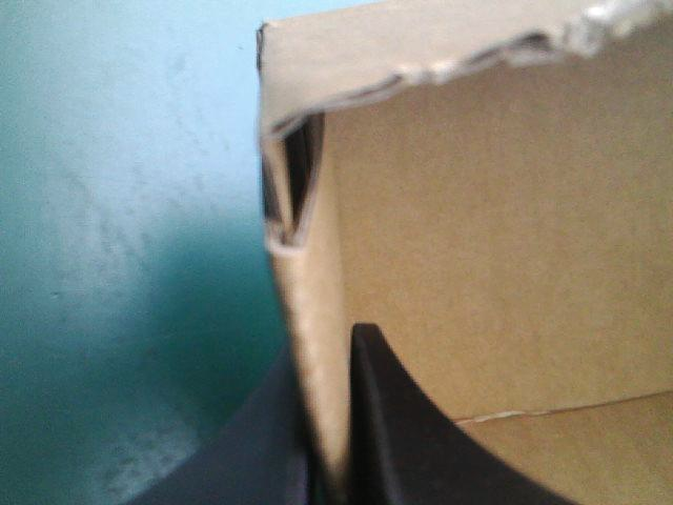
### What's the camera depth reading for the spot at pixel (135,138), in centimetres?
25.7 cm from the camera.

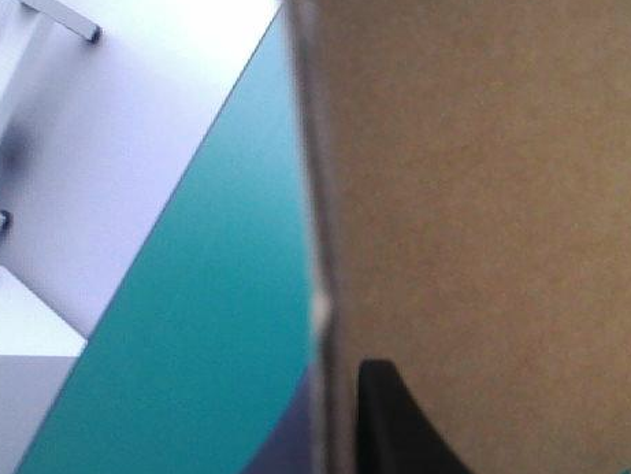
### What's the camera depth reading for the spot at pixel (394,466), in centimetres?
8.2 cm from the camera.

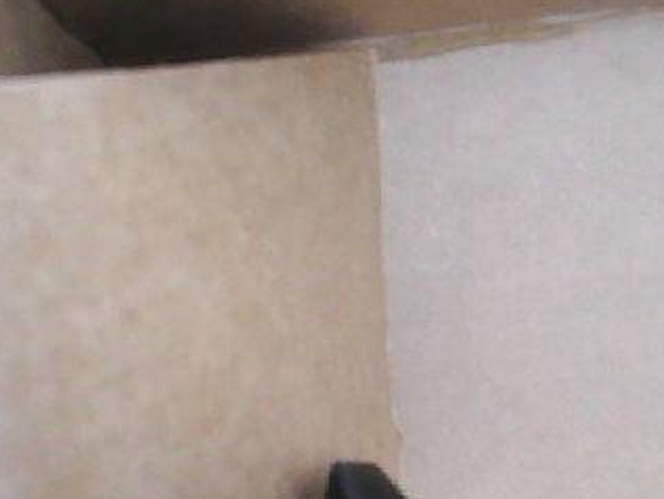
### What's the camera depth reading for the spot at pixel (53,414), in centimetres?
7.1 cm from the camera.

